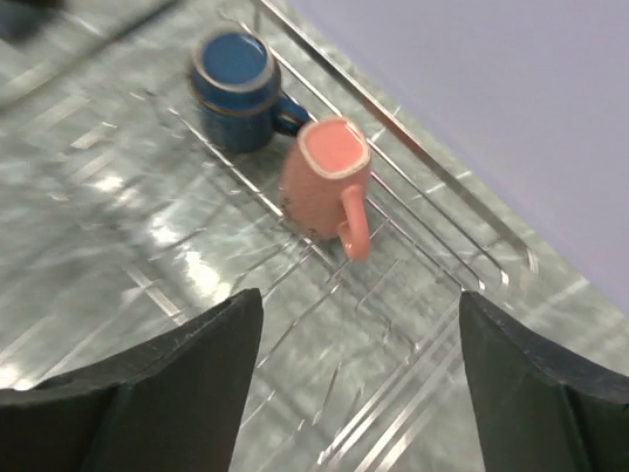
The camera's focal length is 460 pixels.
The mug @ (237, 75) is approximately 2.6 inches in width.
